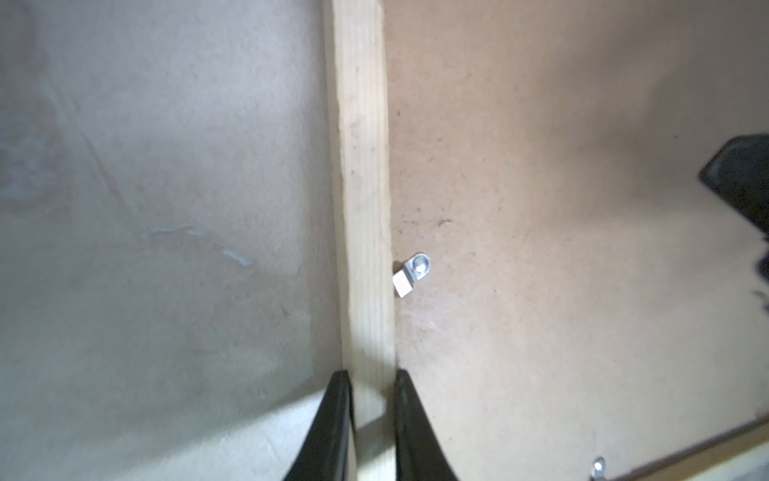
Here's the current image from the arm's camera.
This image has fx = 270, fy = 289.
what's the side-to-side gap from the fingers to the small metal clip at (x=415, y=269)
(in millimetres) 16 right
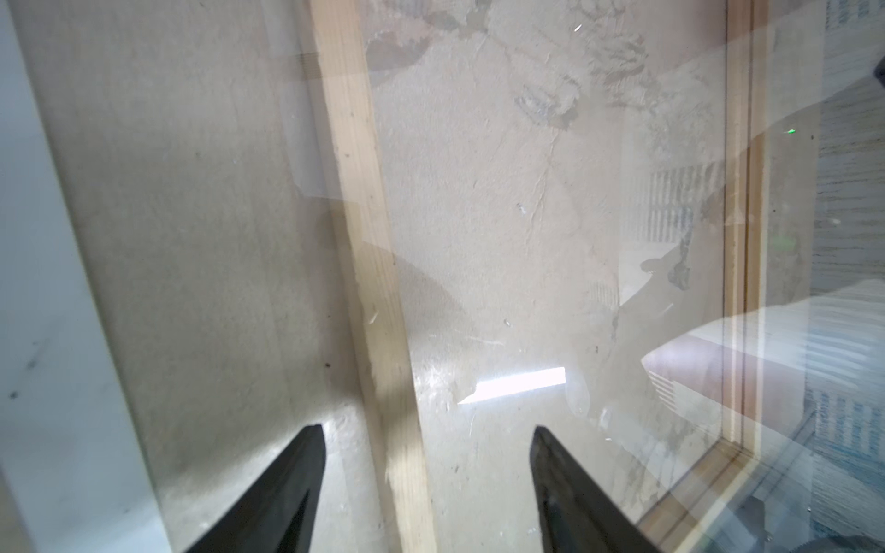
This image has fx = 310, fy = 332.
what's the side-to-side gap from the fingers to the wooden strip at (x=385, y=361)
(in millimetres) 14 left
